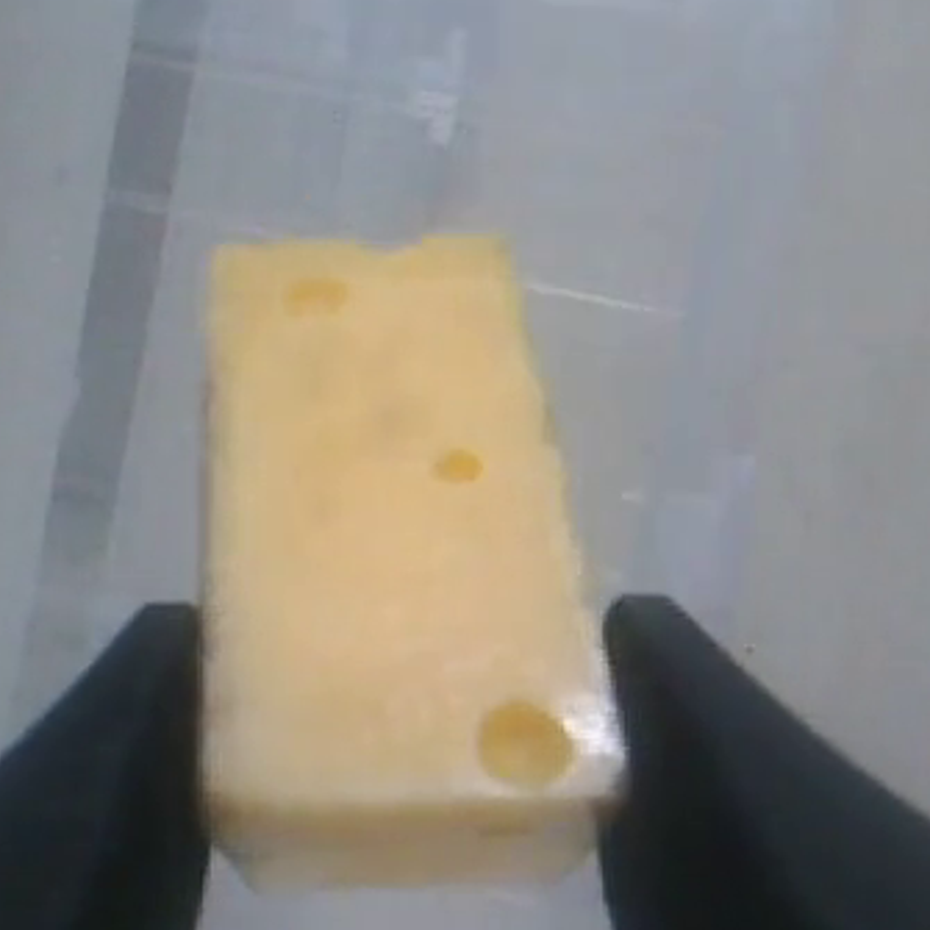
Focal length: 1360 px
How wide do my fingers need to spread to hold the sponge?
Maybe 3.2 centimeters.
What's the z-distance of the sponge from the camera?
It's roughly 11.5 centimeters from the lens.
